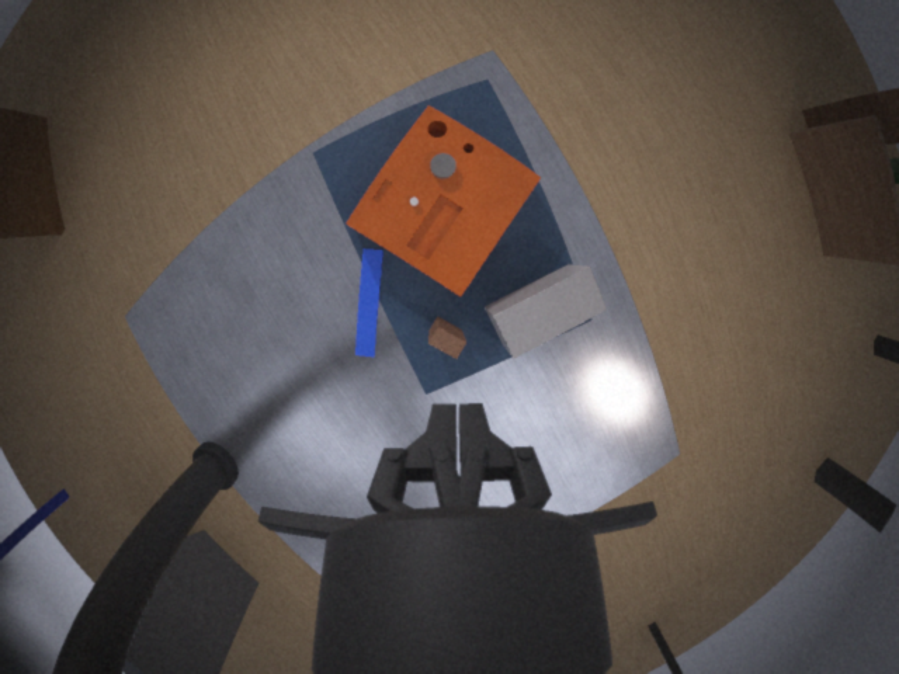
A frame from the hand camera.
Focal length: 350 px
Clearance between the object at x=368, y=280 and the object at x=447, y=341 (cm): 6.9
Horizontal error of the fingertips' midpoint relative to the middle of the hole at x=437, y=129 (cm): 20.8
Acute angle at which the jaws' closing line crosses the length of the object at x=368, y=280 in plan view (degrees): 83
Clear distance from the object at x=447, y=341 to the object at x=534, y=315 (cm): 3.9
